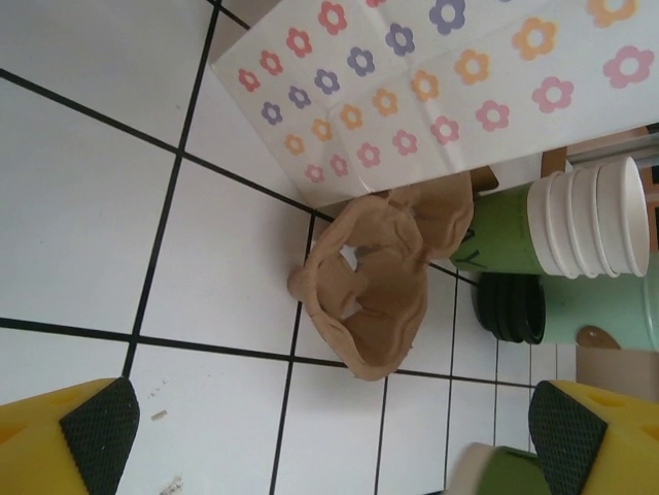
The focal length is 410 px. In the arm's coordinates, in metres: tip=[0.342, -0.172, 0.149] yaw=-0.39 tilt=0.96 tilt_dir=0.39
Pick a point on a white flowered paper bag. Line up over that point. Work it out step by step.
White flowered paper bag: pixel (369, 95)
Where the gripper would land: (119, 353)
Error right in the picture ≈ 0.077 m
Error up in the picture ≈ 0.126 m
Picture right, in the arm's axes = (cos(yaw), sin(yaw)) = (cos(-0.39), sin(-0.39)) = (0.925, -0.380)
Picture up, in the arm's axes = (-sin(yaw), cos(yaw)) = (0.380, 0.925)
Move = error right * picture right + error up * picture up = 0.077 * (0.925, -0.380) + 0.126 * (0.380, 0.925) = (0.119, 0.087) m
New position = tip + move = (0.342, -0.172) + (0.119, 0.087) = (0.461, -0.085) m
Distance to move = sqrt(0.119^2 + 0.087^2) = 0.147 m
Already lined up (within 0.02 m)? 0.147 >= 0.02, so no
